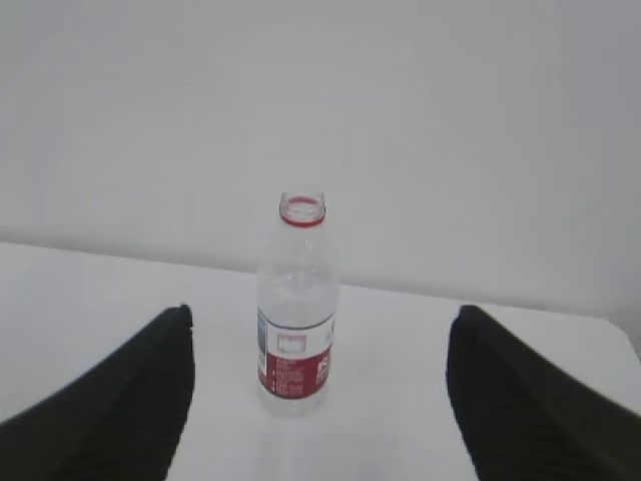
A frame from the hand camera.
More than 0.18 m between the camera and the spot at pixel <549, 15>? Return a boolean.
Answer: True
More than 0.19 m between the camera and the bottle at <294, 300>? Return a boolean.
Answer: True
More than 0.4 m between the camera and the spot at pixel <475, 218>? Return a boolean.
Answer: True
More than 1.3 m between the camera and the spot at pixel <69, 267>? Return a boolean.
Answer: False
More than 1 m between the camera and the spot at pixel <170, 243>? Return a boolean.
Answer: False
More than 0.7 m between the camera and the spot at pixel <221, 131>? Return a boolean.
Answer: False
